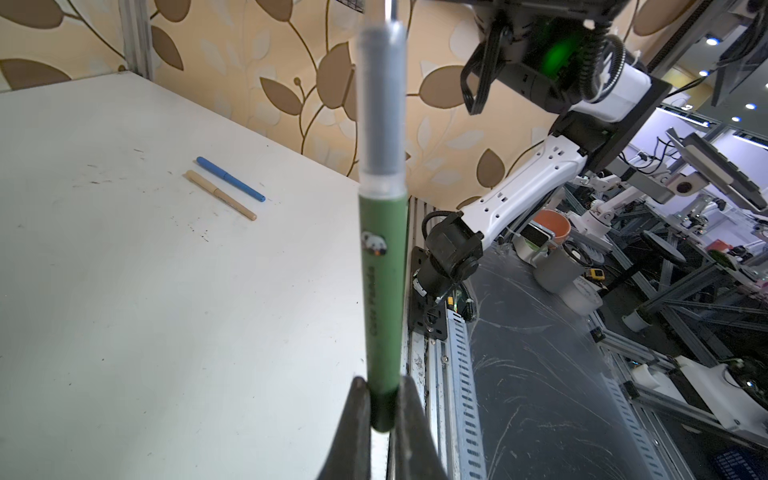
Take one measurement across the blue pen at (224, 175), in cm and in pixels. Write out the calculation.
True size: about 14.1 cm
Edge pixels: (197, 159), (265, 200)
Size in pixels = sqrt((265 - 197)^2 + (200 - 159)^2) = 79 px
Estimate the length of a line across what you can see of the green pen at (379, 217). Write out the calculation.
True size: about 1.1 cm
Edge pixels: (360, 218), (406, 217)
Size in pixels = sqrt((406 - 360)^2 + (218 - 217)^2) = 46 px
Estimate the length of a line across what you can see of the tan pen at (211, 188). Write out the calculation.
True size: about 14.1 cm
Edge pixels: (186, 172), (256, 217)
Size in pixels = sqrt((256 - 186)^2 + (217 - 172)^2) = 83 px
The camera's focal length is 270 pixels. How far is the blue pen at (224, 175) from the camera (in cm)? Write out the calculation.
Depth = focal length * true size / size in pixels = 270 * 14.1 / 79 = 48.2 cm
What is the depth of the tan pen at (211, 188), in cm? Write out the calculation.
Depth = focal length * true size / size in pixels = 270 * 14.1 / 83 = 45.9 cm
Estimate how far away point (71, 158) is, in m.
0.39
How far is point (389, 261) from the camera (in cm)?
6.7
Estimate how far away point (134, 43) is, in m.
0.60
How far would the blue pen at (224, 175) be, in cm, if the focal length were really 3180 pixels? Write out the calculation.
Depth = focal length * true size / size in pixels = 3180 * 14.1 / 79 = 567.6 cm
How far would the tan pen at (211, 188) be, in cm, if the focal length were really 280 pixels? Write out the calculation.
Depth = focal length * true size / size in pixels = 280 * 14.1 / 83 = 47.6 cm
